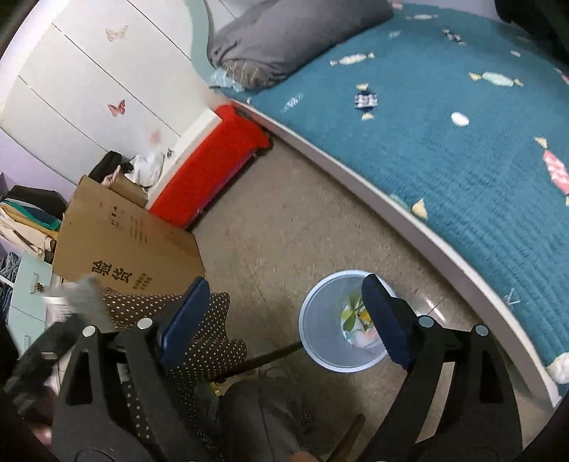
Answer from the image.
**Question:** At what distance from the camera does the spot at (292, 363) appear?
**Answer:** Roughly 70 centimetres.

**Question:** what is distance of the spot at (379, 321) to the camera
**Answer:** Roughly 9 centimetres.

**Question:** Please report the distance between the lens and the spot at (186, 322).
**Answer:** Roughly 8 centimetres.

**Question:** How far is the spot at (233, 359) from me, looking through this camera?
**Answer:** Roughly 33 centimetres.

**Question:** By how much does the camera's distance to the spot at (213, 247) exceed its distance to the spot at (407, 194)?
**Answer:** Roughly 87 centimetres.

